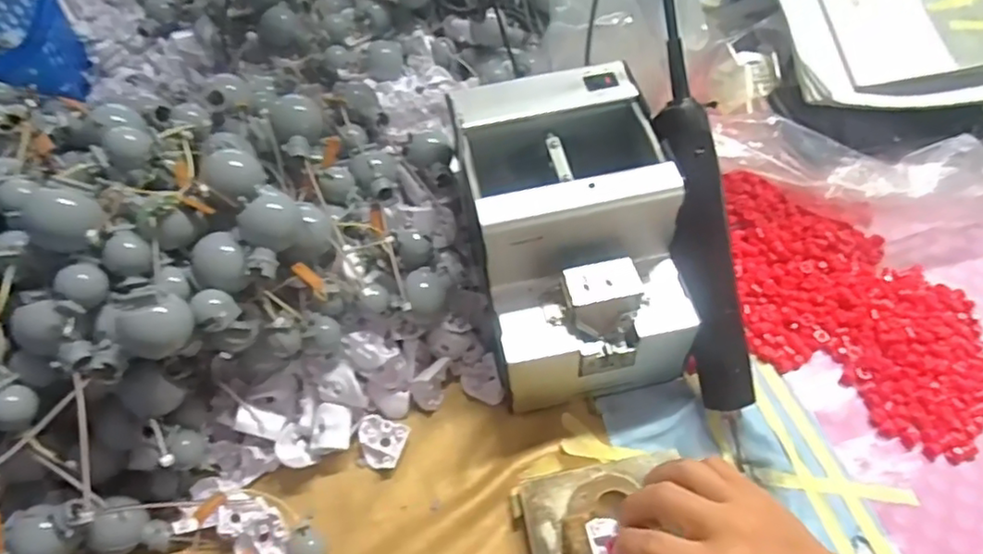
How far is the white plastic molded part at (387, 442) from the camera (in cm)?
43.8
